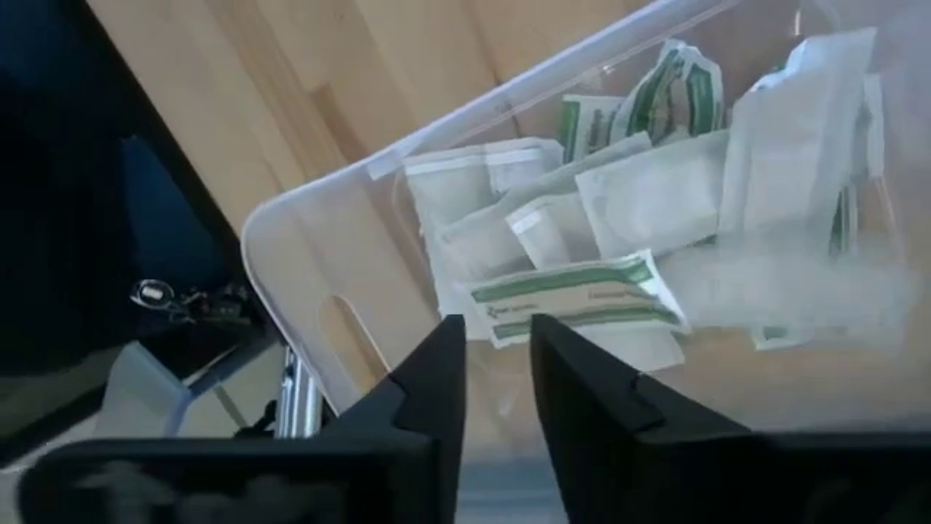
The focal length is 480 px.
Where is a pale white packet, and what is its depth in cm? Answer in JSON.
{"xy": [550, 227], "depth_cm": 18.3}
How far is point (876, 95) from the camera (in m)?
0.142
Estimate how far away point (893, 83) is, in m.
0.140
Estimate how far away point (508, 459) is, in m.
0.252
